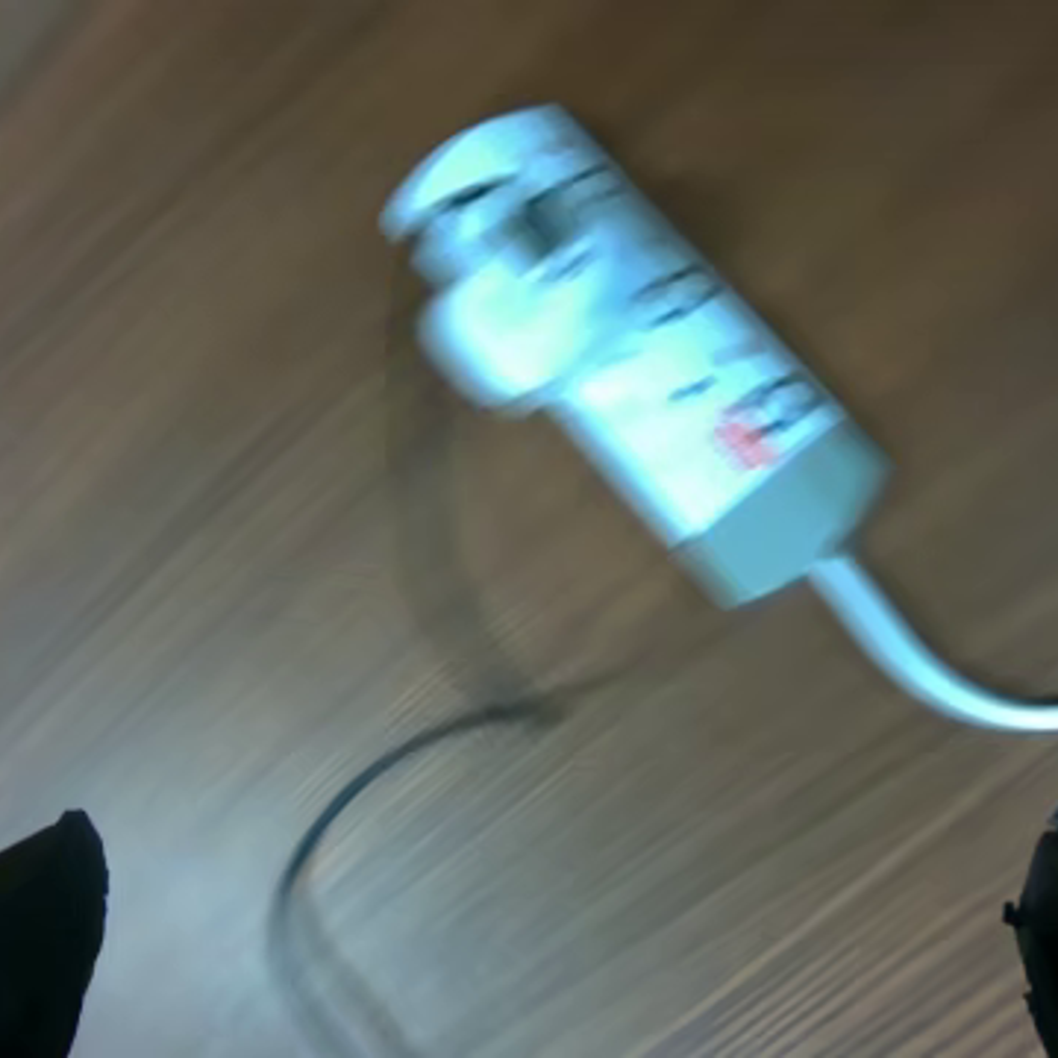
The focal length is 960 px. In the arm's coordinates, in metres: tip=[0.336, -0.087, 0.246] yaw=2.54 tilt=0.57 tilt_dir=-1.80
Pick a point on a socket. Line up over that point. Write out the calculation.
Socket: pixel (633, 365)
Where the gripper would land: (730, 692)
Offset right in the picture ≈ -0.030 m
Offset up in the picture ≈ 0.115 m
Picture right, in the arm's axes = (cos(yaw), sin(yaw)) = (cos(2.54), sin(2.54)) = (-0.824, 0.566)
Picture up, in the arm's axes = (-sin(yaw), cos(yaw)) = (-0.566, -0.824)
Move = offset right × picture right + offset up × picture up = -0.030 × (-0.824, 0.566) + 0.115 × (-0.566, -0.824) = (-0.040, -0.112) m
Goal = tip + move = (0.336, -0.087) + (-0.040, -0.112) = (0.296, -0.199) m
Length of the move = √((-0.040)² + (-0.112)²) = 0.119 m
Already lined up (within 0.02 m)? 0.119 ≥ 0.02, so no
